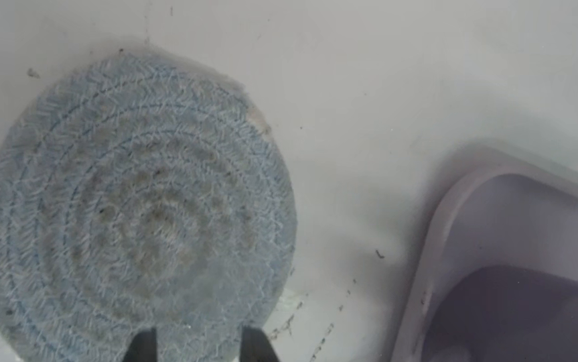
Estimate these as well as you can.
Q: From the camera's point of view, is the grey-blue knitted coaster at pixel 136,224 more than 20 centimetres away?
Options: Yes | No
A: No
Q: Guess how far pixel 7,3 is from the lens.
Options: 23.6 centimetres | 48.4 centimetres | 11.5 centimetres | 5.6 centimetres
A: 11.5 centimetres
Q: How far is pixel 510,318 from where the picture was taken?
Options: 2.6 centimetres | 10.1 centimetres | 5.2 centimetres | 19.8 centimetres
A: 19.8 centimetres
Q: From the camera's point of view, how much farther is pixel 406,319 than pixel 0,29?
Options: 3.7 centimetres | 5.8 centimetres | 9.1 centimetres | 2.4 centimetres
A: 9.1 centimetres
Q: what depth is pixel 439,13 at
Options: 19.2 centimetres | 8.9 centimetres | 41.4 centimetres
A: 19.2 centimetres
